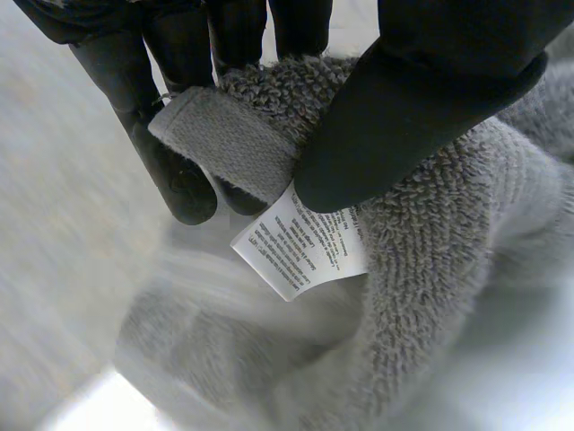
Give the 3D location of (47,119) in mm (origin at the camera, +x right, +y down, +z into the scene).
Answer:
(-347, -142, 502)

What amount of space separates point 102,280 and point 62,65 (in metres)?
0.322

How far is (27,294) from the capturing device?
50.4 centimetres

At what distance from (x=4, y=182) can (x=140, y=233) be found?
0.630 ft

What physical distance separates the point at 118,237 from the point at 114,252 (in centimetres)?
2.4

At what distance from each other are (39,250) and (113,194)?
0.423ft

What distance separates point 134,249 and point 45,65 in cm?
29.1

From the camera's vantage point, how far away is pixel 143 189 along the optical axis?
552 millimetres

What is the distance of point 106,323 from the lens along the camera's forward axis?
54.2 cm

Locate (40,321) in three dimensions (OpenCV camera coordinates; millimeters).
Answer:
(-362, 150, 511)

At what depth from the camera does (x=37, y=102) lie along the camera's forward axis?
497 millimetres

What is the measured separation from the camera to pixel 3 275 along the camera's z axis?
49.3cm

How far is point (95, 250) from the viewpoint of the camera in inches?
20.96

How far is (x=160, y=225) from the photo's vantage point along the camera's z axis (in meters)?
0.564

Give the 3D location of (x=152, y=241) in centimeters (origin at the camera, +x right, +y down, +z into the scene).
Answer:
(-21.7, 3.6, 56.0)

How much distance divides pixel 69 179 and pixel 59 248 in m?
0.103

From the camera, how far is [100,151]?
528mm

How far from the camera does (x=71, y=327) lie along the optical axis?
52.5 centimetres
